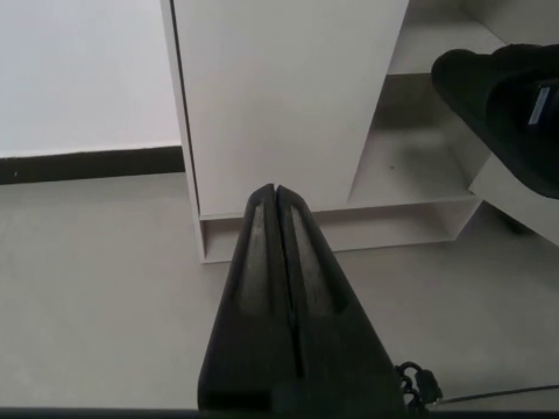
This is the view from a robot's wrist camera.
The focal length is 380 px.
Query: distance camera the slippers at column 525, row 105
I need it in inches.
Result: 14 inches
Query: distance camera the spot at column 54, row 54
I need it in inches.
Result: 23 inches
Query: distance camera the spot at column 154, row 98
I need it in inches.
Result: 26 inches
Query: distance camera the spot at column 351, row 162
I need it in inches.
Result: 21 inches
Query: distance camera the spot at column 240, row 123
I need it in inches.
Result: 18 inches
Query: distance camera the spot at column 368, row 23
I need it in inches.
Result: 16 inches
